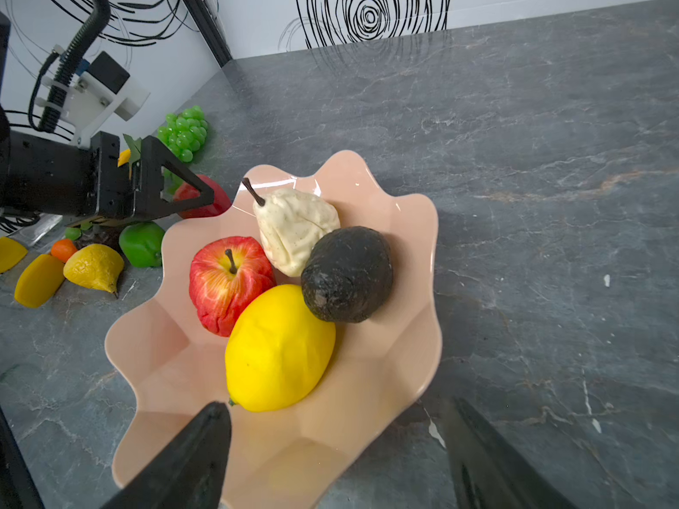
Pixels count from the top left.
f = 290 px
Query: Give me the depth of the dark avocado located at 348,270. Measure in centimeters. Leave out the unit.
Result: 16
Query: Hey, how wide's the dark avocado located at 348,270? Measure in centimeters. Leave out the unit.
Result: 6
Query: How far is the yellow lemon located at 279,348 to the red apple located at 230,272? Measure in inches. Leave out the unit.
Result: 3
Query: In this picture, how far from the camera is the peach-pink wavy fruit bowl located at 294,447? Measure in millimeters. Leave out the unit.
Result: 171
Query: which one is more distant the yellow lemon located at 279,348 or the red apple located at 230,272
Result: red apple
